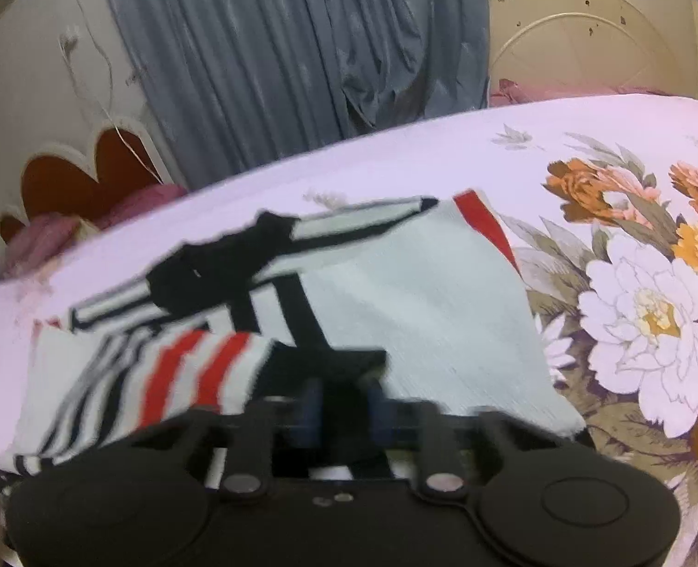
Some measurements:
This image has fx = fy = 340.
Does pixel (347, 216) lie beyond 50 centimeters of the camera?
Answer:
No
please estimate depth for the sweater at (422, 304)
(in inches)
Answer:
Approximately 8.0 inches
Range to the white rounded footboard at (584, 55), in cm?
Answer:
Approximately 115.0 centimeters
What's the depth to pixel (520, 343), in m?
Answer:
Approximately 0.165 meters
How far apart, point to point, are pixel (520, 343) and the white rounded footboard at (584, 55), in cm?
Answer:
Approximately 191.9 centimeters
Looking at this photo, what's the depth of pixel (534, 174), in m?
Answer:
Approximately 0.290 meters
